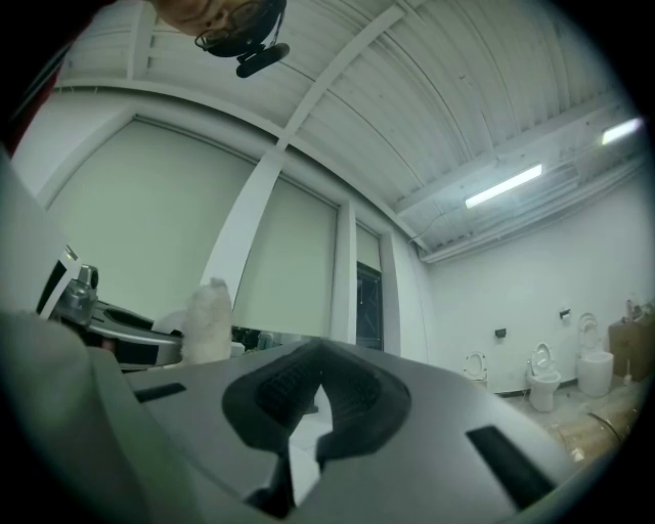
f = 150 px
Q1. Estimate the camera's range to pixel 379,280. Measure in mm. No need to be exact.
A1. 1975

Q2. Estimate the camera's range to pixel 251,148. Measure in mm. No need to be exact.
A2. 1169

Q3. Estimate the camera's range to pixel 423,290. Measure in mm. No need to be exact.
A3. 2297

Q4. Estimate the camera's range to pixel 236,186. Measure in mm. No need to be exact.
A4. 1114

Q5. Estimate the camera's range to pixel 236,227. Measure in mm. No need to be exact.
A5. 865

